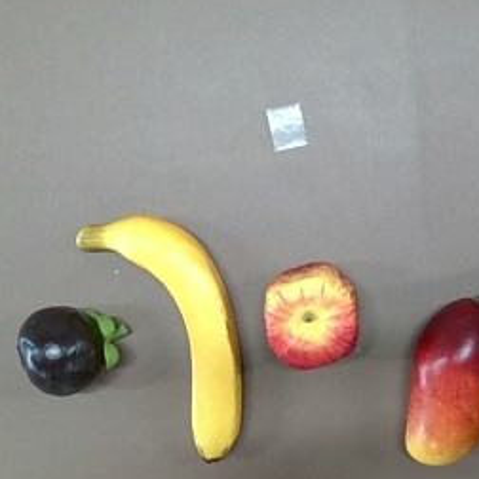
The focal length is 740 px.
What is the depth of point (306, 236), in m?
0.532
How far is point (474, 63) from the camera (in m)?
0.511
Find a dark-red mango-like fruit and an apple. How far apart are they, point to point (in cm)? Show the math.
Dark-red mango-like fruit: at (460, 352), depth ≈ 48.9 cm
Apple: at (312, 295), depth ≈ 47.8 cm
Offset across the image ≈ 10.5 cm
Depth offset = 48.9 - 47.8 = 1.1 cm
Straight-line distance = √(offset across the image² + depth offset²) = √(10.5² + 1.1²) = 10.6 cm
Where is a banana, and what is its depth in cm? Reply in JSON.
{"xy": [156, 246], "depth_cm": 50.3}
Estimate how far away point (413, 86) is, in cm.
51.4
